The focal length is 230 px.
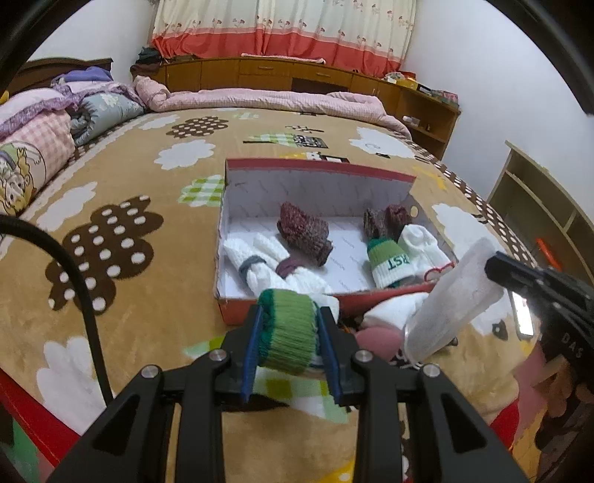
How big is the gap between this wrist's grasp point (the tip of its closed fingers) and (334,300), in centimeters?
3.2

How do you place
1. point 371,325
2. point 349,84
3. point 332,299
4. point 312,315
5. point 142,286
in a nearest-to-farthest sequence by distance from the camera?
point 312,315 < point 332,299 < point 371,325 < point 142,286 < point 349,84

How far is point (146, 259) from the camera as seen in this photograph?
0.247m

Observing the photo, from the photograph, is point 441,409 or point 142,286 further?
point 142,286

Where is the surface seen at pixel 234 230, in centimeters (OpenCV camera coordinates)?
(-6.9, -3.1, 29.3)

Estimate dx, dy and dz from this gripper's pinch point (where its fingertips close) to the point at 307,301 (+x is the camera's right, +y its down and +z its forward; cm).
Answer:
(1.1, -0.9, -1.0)

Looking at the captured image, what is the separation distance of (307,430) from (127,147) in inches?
31.50

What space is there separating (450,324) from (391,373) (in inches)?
4.25

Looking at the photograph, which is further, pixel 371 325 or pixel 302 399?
pixel 371 325

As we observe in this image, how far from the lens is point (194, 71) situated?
5.059ft

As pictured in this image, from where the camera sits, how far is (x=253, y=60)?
156.6 cm

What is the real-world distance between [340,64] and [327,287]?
2769 mm

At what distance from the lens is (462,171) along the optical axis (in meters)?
1.436

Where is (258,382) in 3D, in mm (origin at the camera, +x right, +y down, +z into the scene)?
(-23, 106, 165)

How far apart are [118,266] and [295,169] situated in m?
0.259

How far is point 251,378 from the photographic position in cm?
7.9

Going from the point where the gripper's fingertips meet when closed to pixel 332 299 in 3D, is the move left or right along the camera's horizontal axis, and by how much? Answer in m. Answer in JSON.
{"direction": "right", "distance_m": 0.029}

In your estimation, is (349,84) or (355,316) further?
(349,84)

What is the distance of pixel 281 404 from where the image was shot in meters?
0.158

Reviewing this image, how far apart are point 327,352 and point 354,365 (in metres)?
0.015

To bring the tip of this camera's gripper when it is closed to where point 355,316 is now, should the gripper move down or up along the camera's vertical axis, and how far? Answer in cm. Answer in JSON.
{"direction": "down", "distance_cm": 3.0}

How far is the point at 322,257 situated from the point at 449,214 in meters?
0.380

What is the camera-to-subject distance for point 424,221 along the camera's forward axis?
291 mm

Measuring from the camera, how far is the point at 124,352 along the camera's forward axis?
16.4 centimetres

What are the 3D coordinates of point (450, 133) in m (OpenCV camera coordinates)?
(1.493, -1.099, 1.449)

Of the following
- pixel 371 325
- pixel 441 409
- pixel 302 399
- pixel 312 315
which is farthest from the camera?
pixel 371 325

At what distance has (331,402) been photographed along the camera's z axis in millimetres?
163
